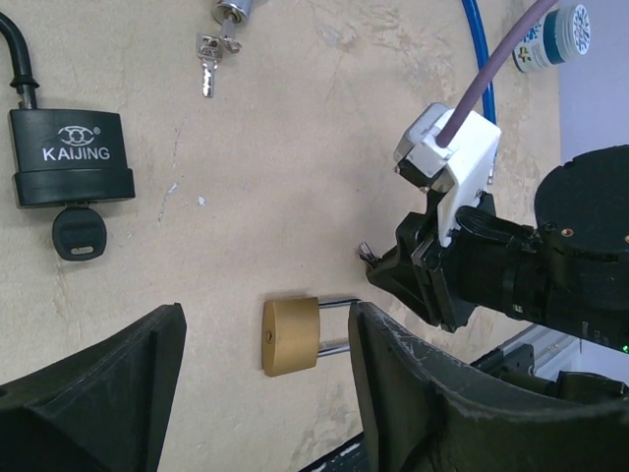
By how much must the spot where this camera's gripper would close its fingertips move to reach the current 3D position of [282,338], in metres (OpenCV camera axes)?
(-0.008, 0.049, 0.162)

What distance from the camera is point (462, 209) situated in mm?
273

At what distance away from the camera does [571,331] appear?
246 mm

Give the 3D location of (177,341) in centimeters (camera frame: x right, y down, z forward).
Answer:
(-4.5, 3.5, 13.6)

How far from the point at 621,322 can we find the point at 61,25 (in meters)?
0.338

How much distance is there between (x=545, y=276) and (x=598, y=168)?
3.02 inches

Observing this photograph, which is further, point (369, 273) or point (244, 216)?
point (369, 273)

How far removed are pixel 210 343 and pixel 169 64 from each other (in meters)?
0.188

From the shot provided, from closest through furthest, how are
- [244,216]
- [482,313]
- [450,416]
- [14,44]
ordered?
[450,416] < [14,44] < [244,216] < [482,313]

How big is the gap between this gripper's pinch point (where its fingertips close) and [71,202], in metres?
0.130

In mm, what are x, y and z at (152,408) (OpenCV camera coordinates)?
(-44, 47, 111)

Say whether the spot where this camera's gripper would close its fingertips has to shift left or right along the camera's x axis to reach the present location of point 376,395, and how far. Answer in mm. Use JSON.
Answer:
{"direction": "right", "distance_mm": 33}

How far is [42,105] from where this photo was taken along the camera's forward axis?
21.9 cm

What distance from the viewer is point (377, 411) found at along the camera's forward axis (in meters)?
0.116

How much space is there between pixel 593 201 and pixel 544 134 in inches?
20.72

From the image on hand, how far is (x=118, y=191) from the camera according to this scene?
220mm

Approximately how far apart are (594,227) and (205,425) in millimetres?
259

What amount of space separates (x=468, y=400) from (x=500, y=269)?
0.717 ft

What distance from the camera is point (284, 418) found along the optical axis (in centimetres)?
33.6

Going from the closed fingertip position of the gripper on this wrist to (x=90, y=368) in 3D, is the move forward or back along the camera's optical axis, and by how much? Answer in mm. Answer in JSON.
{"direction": "back", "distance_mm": 64}

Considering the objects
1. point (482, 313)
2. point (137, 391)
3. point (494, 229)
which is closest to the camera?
point (137, 391)

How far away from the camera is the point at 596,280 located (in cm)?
19.5

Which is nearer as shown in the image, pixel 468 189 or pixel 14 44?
pixel 14 44

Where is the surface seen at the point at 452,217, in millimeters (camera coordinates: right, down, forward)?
(85, -11, 268)

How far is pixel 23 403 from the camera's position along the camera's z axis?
0.198 ft

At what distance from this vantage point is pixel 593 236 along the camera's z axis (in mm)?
180

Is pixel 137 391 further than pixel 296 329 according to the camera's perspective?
No
